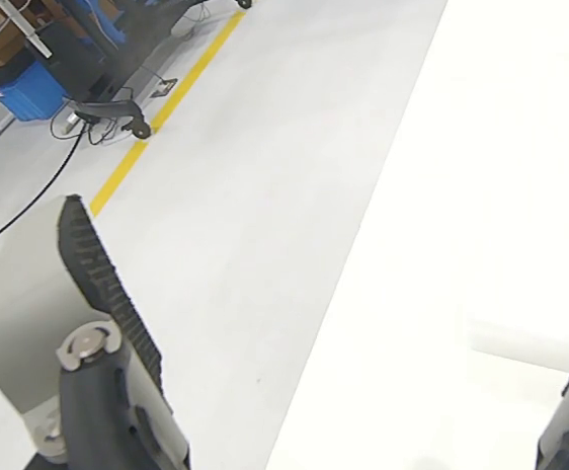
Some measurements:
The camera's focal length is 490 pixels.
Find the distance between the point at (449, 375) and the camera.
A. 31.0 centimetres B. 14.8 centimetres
A.
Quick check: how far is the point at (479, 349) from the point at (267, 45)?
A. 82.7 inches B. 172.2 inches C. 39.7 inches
A.
